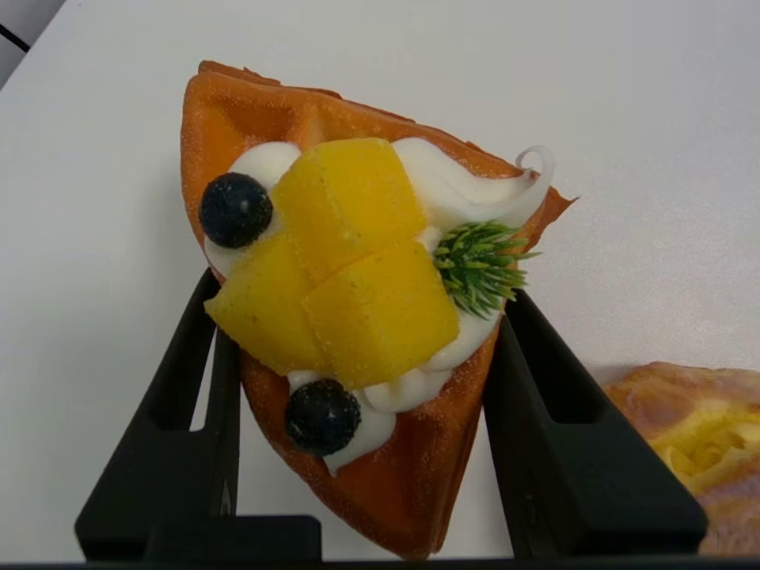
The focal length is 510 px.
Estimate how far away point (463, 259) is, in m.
0.093
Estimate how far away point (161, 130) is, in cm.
19.4
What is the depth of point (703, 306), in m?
0.157
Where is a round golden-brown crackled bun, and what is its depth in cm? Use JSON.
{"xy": [725, 420], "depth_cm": 11.6}
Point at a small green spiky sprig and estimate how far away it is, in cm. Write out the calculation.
Pixel: (475, 258)
Endpoints: (458, 226), (511, 299)
Size in the image = sqrt((511 - 458)**2 + (299 - 226)**2) = 90 px
Real size ~ 1.7 cm
Distance = focal length * real size / size in the image = 510 * 1.7 / 90 = 9.6 cm
